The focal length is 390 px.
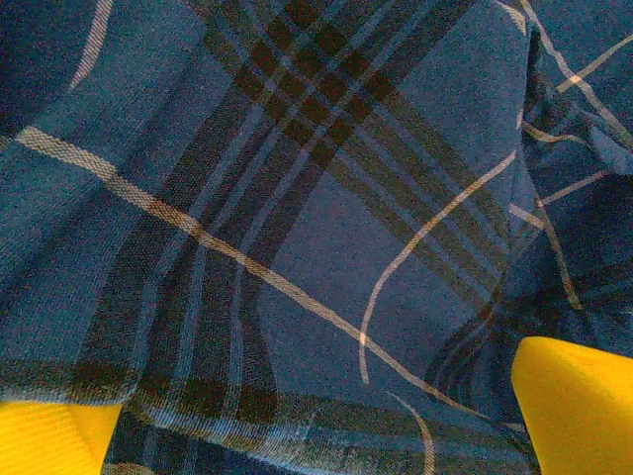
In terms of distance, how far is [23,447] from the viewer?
6.5 centimetres

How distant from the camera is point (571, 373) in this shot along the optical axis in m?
0.07

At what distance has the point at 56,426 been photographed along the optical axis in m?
0.07

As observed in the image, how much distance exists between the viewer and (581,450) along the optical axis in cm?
7.2

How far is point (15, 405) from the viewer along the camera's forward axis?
0.207 ft

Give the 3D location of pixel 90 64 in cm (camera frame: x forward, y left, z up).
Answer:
(8.2, 4.8, 3.7)

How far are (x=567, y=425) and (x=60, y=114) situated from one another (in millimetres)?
119

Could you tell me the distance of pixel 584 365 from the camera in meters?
0.07

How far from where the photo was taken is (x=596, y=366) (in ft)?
0.24

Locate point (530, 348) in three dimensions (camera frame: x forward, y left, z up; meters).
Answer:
(0.088, -0.049, -0.026)

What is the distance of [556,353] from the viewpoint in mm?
80

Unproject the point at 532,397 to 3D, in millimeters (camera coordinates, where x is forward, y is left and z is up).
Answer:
(87, -49, -37)

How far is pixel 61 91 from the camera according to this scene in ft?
0.26
